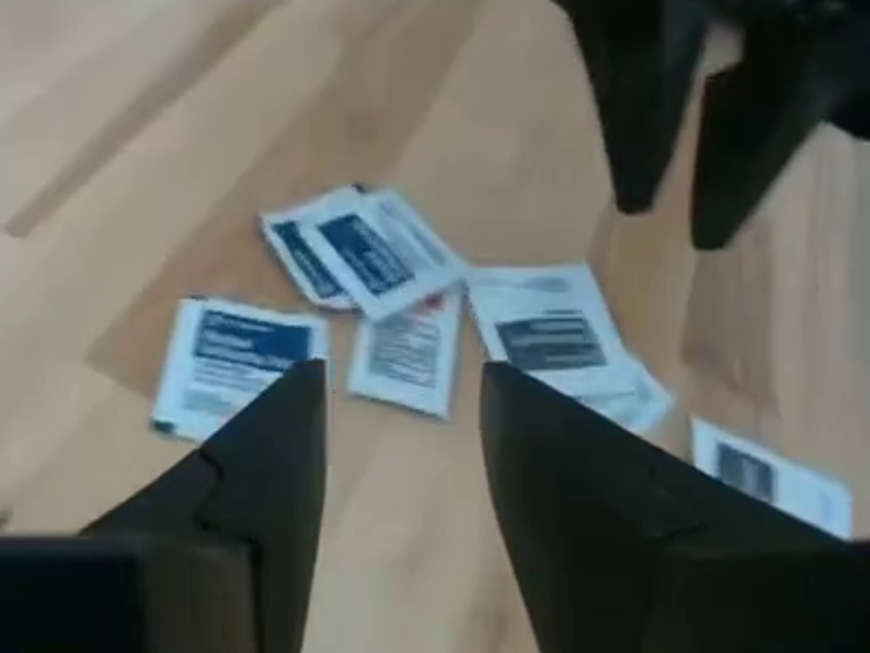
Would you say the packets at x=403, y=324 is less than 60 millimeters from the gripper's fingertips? Nope.
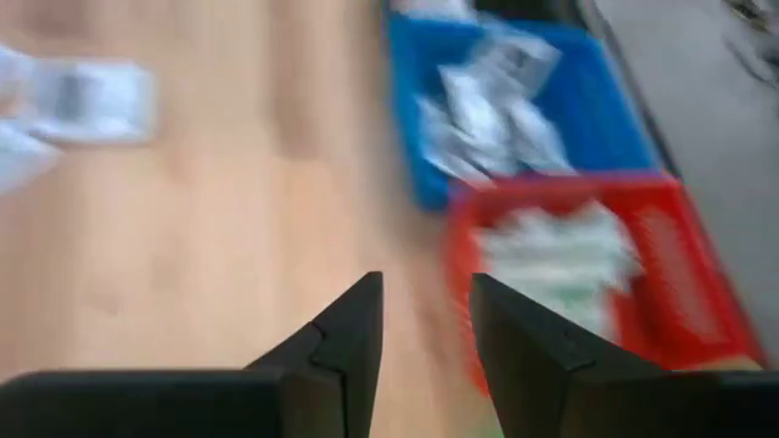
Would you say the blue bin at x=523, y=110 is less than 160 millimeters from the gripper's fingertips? Nope.
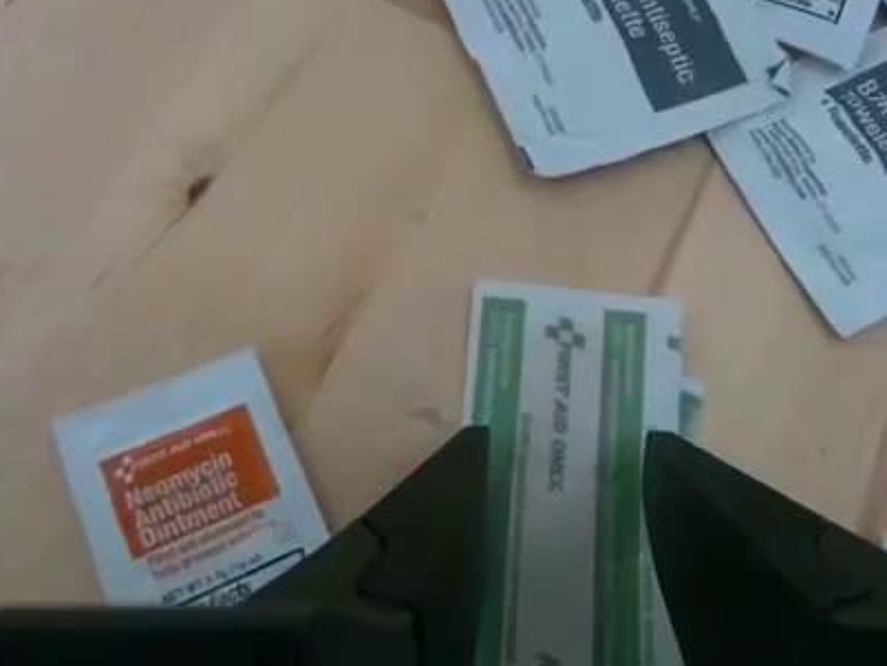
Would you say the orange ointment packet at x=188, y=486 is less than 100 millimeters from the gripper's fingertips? Yep.
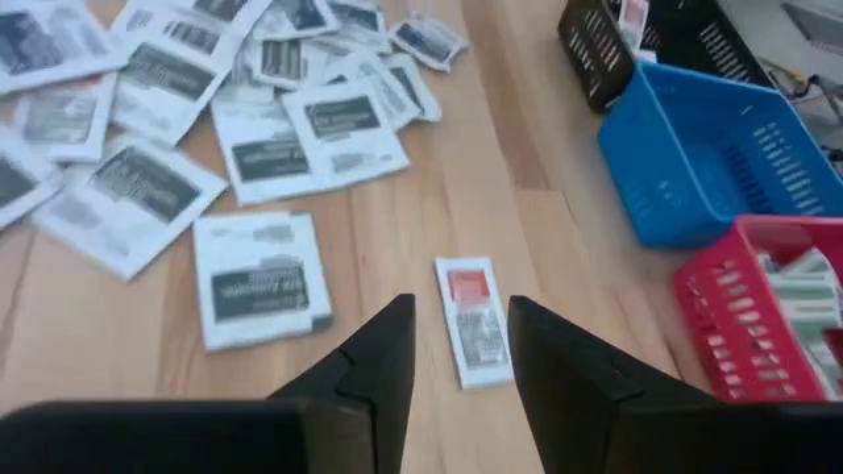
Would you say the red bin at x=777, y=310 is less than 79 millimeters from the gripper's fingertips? Nope.
